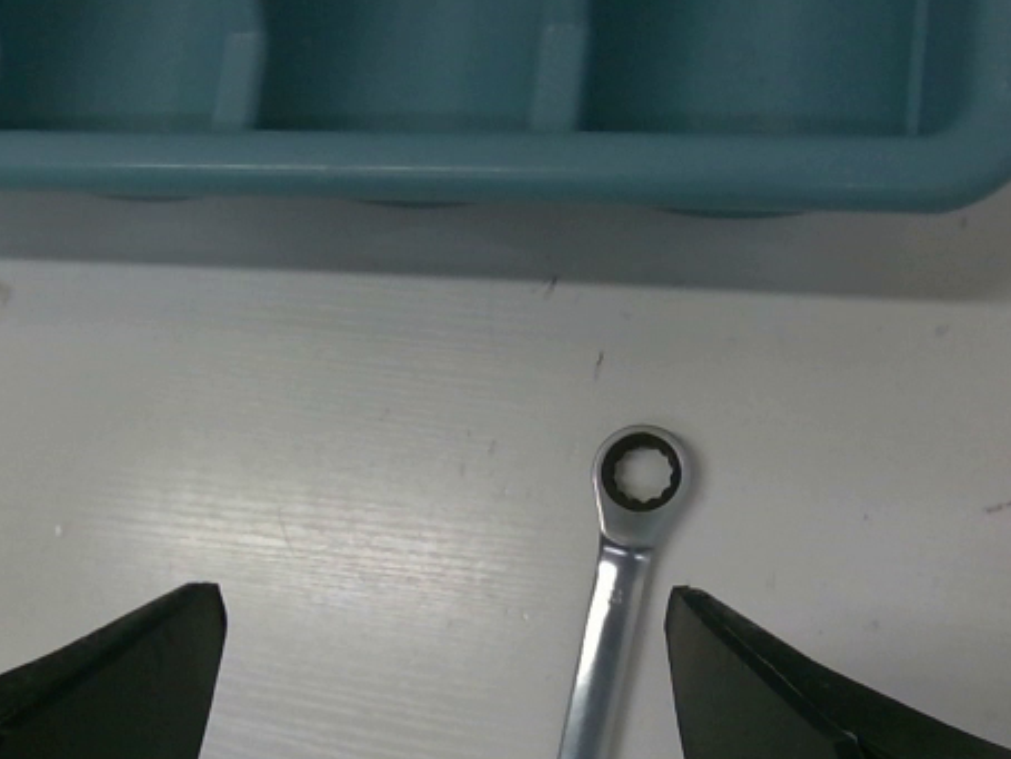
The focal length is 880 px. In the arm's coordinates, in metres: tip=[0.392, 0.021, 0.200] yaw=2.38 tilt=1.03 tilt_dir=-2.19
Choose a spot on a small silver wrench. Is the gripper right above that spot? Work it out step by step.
Small silver wrench: at (635, 524)
Going straight down, the gripper lands at: (575, 618)
Gap right in the picture ~ 0.023 m
Gap up in the picture ~ 0.033 m
Picture right, in the arm's axes = (cos(yaw), sin(yaw)) = (cos(2.38), sin(2.38)) = (-0.724, 0.690)
Picture up, in the arm's axes = (-sin(yaw), cos(yaw)) = (-0.690, -0.724)
Move = gap right * picture right + gap up * picture up = 0.023 * (-0.724, 0.690) + 0.033 * (-0.690, -0.724) = (-0.039, -0.008) m
Target = tip + move = (0.392, 0.021) + (-0.039, -0.008) = (0.353, 0.013) m
Distance to move = sqrt((-0.039)**2 + (-0.008)**2) = 0.040 m
Lined up (within 0.02 m)? 0.040 >= 0.02, so no
